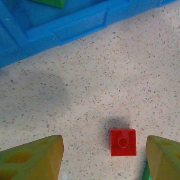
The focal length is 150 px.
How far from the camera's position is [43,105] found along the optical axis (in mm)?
213

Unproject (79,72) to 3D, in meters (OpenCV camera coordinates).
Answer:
(-0.015, -0.025, 0.219)

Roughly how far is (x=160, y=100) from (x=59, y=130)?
5.92 inches

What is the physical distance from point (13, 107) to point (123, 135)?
157 mm

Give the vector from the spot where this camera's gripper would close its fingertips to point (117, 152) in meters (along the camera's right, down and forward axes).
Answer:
(0.025, 0.042, 0.084)

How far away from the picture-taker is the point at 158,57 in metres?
0.217

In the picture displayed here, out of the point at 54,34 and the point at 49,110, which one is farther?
the point at 49,110

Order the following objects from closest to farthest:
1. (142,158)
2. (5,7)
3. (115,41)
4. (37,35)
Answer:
1. (5,7)
2. (37,35)
3. (142,158)
4. (115,41)

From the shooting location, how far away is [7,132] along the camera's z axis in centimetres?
20.9

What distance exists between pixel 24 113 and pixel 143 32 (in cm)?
21.6

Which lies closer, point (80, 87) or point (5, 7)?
point (5, 7)

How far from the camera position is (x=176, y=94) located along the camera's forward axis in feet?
0.680

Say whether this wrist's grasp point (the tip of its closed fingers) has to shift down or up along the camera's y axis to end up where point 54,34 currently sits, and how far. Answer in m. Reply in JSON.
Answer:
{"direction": "up", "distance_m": 0.100}

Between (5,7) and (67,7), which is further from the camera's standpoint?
(67,7)

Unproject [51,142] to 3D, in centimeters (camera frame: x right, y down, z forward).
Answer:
(-2.0, 2.8, 8.0)

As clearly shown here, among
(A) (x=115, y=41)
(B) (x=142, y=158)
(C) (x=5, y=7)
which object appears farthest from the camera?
(A) (x=115, y=41)

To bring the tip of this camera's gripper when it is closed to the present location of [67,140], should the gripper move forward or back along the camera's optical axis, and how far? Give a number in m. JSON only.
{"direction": "forward", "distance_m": 0.111}

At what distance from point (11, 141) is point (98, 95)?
5.30 inches

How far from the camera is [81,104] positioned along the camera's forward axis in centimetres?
21.1

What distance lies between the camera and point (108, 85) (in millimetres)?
214

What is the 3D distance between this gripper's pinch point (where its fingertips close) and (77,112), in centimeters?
12.0

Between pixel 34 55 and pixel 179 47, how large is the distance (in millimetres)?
226

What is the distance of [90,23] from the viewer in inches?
7.27

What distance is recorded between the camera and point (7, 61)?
0.192 metres

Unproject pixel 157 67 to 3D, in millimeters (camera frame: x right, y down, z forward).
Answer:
(104, -35, 215)

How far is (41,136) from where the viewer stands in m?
0.206

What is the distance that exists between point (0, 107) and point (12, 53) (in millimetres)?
85
